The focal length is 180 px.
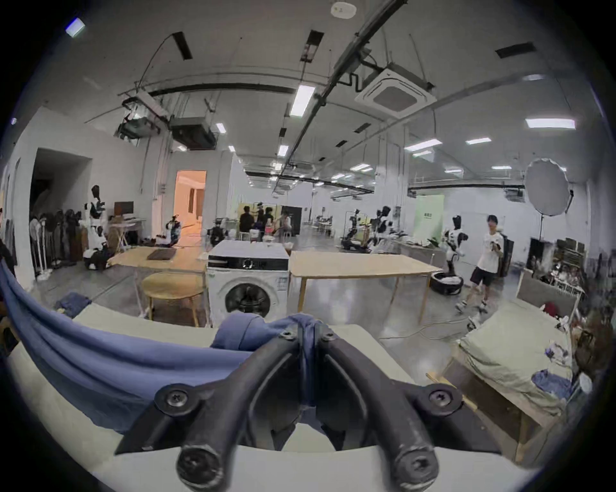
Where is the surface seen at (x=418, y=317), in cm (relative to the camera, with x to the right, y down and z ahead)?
(148.0, 95.8, 204.4)

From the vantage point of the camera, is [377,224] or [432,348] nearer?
[432,348]

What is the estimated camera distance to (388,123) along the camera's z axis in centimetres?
534.5

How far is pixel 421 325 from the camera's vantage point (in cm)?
184.7

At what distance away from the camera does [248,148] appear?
303.98 inches

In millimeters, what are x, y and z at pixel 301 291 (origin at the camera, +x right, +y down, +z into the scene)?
(-54, 353, 1403)

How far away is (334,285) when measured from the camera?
3253mm

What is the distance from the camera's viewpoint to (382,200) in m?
6.00

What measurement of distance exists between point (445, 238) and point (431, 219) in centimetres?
121.3

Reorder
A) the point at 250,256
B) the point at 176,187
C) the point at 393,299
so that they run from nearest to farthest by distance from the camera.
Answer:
the point at 250,256 < the point at 393,299 < the point at 176,187

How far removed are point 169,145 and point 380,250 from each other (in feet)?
23.41

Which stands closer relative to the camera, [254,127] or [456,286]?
[456,286]

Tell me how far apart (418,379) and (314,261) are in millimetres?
1407

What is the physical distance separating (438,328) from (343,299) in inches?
55.87

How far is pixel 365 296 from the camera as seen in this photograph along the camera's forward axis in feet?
9.11

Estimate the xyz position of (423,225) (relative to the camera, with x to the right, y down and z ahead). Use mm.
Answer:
(3084, -544, 4208)

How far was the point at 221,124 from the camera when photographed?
6303 mm

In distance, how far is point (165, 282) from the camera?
141.7 centimetres

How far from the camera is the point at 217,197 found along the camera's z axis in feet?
17.51

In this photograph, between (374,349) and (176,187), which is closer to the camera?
(374,349)

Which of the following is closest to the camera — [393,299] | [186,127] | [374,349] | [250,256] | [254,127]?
[374,349]

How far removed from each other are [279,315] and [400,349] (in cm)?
123.1

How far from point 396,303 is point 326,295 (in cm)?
110.0
